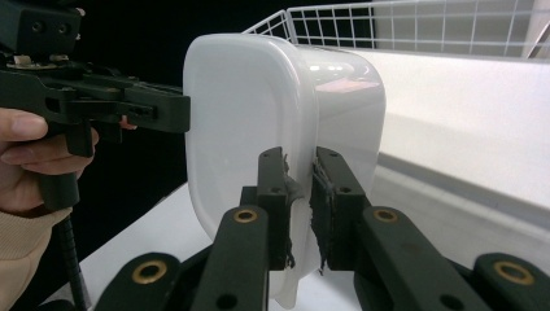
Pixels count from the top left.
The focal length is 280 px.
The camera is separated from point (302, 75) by 108 millimetres.
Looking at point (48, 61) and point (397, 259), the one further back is point (48, 61).
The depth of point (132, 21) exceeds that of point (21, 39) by 623 millimetres.
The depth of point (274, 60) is 115 millimetres.
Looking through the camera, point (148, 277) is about 55 millimetres away.
